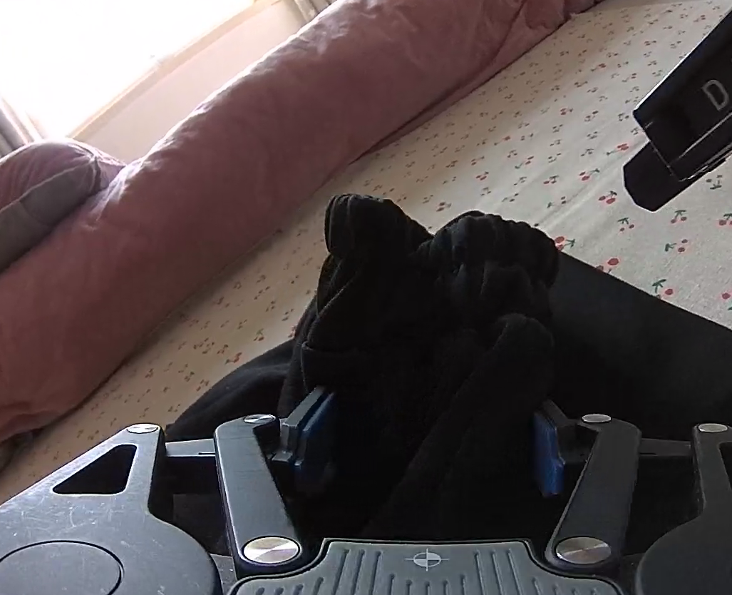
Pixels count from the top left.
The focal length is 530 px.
The estimated depth of point 529,241 from the camera is 0.16 m.
The estimated depth of point 269,290 from the camera is 0.50 m.
The estimated depth of point 227,48 from the camera is 2.23 m.
The estimated depth of point 228,0 from the camera is 2.19 m.
The estimated depth of point 232,50 from the camera is 2.24 m.
The estimated depth of point 341,56 from the camera is 0.62 m.
distance from point 341,56 to point 269,290 is roughly 0.32 m
Point 232,50 lies at a distance from point 529,241 of about 2.46 m.
